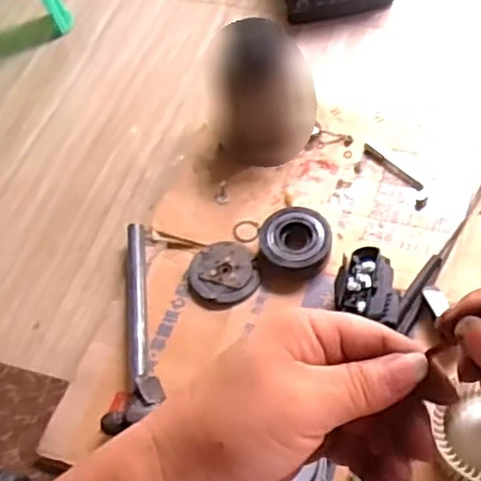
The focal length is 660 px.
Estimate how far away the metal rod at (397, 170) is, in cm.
100.5
